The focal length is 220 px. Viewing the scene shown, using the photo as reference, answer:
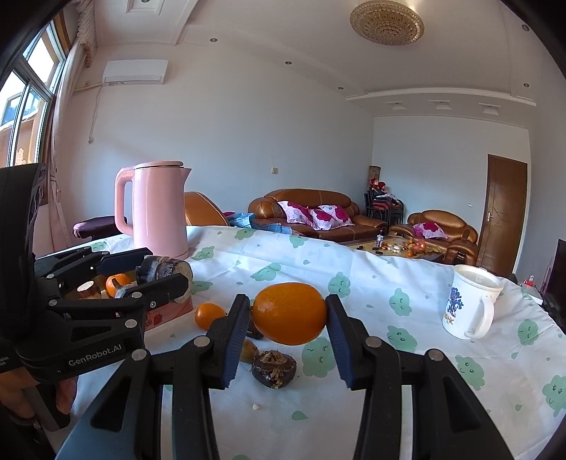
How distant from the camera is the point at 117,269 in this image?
146 mm

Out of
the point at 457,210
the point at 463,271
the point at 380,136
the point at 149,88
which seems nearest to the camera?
the point at 463,271

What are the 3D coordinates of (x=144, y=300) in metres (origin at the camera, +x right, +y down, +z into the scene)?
(-0.087, 0.035, 0.111)

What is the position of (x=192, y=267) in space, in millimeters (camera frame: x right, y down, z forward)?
(-195, 50, 426)

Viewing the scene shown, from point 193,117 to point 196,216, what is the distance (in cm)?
164.2

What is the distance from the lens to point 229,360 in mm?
68

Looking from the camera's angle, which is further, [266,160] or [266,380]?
[266,160]

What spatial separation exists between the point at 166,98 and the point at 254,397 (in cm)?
284.3

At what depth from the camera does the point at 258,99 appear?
8.349ft

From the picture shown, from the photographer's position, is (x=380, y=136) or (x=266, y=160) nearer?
(x=266, y=160)

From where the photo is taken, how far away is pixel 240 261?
1.529 ft

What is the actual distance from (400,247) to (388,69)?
2679 mm

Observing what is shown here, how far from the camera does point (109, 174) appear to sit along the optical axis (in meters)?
1.71

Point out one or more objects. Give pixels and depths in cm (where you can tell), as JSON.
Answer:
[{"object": "white mug", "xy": [471, 301]}, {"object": "brown dried fruit", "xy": [274, 368], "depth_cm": 17.5}]

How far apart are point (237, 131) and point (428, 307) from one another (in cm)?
284.6

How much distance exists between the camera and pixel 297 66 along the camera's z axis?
8.263ft

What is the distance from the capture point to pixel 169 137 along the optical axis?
2.04m

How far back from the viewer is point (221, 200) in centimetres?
264.8
